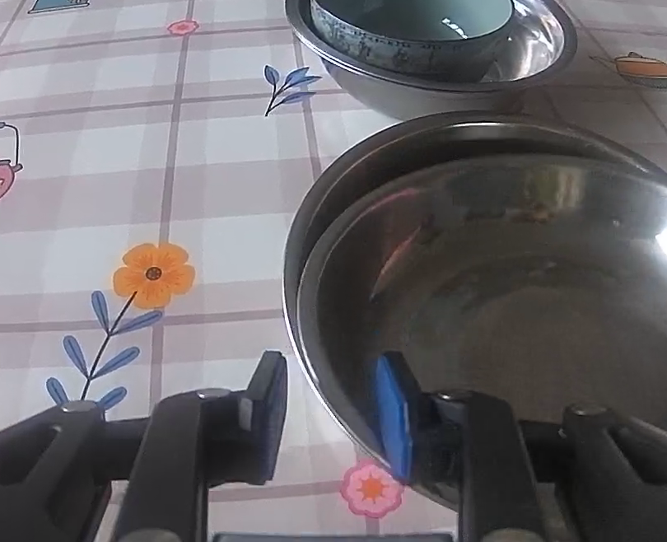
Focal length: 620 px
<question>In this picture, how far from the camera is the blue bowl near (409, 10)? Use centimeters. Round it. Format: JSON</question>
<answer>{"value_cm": 35}</answer>
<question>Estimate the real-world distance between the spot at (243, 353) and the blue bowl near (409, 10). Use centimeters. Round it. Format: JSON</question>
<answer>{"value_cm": 23}</answer>
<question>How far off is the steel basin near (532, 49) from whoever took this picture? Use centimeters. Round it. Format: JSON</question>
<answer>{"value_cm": 33}</answer>
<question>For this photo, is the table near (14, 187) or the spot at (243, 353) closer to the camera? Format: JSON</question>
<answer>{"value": "spot at (243, 353)"}</answer>
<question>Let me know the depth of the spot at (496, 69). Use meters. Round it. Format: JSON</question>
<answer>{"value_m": 0.31}</answer>
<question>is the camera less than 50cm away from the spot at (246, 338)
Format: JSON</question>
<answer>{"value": true}</answer>
